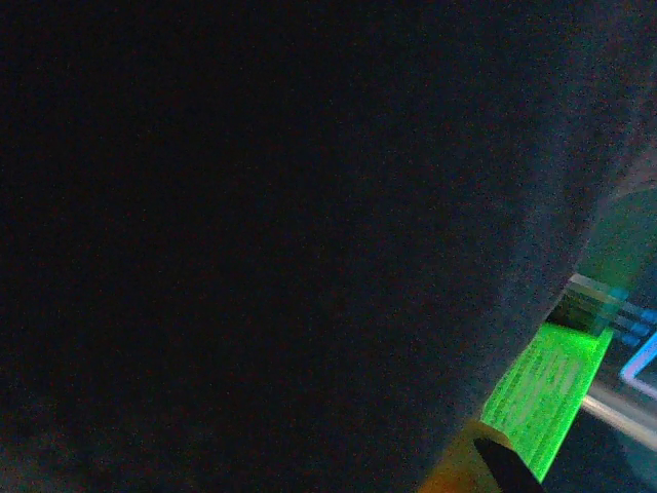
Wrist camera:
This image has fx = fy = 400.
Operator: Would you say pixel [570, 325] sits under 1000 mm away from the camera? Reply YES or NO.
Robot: YES
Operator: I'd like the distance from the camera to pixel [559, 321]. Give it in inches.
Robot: 23.4 in
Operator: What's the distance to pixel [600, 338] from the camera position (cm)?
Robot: 48.9 cm
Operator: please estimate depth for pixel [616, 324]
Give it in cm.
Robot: 51.8 cm
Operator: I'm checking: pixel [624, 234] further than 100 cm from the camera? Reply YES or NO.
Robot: NO
